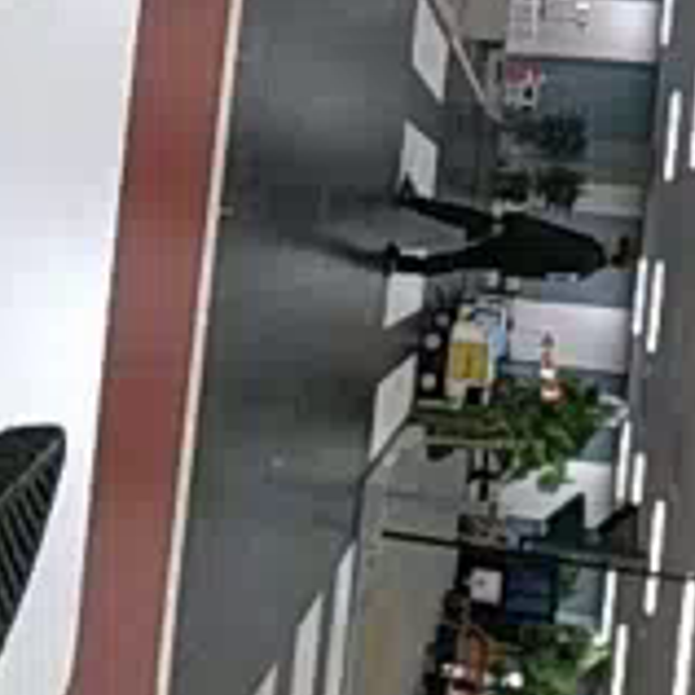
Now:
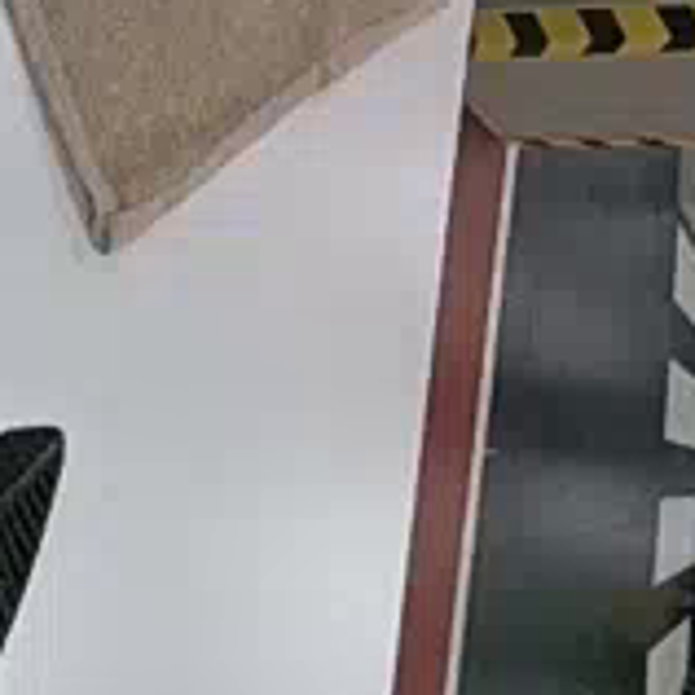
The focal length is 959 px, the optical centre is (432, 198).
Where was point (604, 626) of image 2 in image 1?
[337, 366]
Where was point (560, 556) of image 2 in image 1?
[296, 305]
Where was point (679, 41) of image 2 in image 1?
out of view
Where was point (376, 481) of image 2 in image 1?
[69, 230]
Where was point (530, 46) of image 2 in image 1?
out of view
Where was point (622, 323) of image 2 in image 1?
[360, 86]
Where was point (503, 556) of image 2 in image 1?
[240, 307]
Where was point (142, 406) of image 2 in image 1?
out of view
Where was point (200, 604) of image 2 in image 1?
out of view
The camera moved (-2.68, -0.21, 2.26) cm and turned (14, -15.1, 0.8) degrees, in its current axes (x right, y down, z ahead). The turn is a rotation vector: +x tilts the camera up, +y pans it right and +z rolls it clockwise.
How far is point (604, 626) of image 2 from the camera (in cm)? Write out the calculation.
In image 1: (337, 366)
Lens distortion: small
With the camera's turn undone = (337, 366) rotated by (-14, 15.1, -0.8) degrees = (600, 628)
Disparity in x = 600 − 604 = -4 px, too small to triangulate
Depth ≈ 476.5 cm
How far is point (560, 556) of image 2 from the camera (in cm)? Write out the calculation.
In image 1: (296, 305)
Lens distortion: small
With the camera's turn undone = (296, 305) rotated by (-14, 15.1, -0.8) degrees = (554, 555)
Disparity in x = 554 − 560 = -6 px, too small to triangulate
Depth ≈ 400.8 cm
